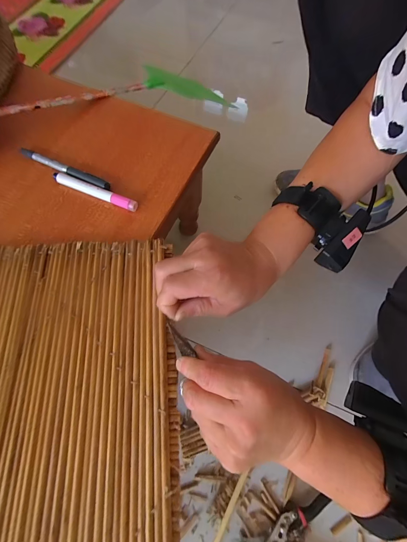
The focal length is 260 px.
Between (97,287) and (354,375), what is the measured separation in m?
0.454

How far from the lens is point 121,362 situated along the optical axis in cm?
23.6

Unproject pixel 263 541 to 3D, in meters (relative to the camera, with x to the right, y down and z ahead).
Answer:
(0.087, 0.389, 0.368)

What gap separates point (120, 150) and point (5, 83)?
21.7 cm

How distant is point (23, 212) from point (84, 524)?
1.032ft

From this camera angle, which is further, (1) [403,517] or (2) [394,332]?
(2) [394,332]

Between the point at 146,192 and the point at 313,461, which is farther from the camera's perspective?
the point at 146,192

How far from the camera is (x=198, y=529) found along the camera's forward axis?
0.380m

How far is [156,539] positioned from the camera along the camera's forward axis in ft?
0.644

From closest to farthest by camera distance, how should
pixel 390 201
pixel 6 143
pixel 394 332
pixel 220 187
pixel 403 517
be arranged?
pixel 403 517 < pixel 394 332 < pixel 6 143 < pixel 390 201 < pixel 220 187

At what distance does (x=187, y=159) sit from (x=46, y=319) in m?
0.261

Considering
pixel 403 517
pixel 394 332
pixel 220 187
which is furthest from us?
pixel 220 187

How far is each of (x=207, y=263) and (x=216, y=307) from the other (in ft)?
0.162

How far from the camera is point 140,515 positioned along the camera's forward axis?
0.200m

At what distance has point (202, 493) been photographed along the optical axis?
1.296ft

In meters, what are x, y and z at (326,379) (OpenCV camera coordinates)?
(0.219, 0.193, 0.456)

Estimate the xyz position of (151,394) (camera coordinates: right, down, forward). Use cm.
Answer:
(-4.6, 11.0, 22.9)

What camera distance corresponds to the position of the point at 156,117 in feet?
1.220

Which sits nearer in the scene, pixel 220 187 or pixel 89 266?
pixel 89 266

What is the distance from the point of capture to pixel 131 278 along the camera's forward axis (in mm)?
270

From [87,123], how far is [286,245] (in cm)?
32.5

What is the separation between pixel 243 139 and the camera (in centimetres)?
78.2

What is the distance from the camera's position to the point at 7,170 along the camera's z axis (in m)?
0.333
